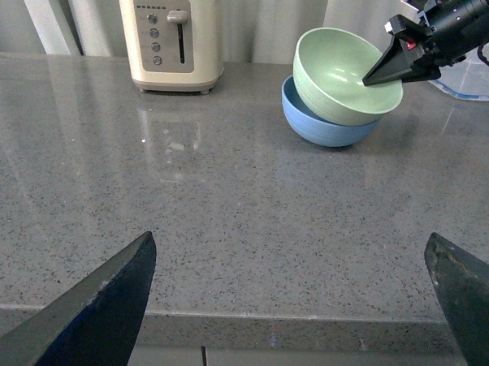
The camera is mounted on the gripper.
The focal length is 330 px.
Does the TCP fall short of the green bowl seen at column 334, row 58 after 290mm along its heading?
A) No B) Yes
B
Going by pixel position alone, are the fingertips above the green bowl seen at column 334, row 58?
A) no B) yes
A
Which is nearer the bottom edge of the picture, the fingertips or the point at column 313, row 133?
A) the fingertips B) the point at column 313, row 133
A
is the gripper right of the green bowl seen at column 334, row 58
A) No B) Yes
A
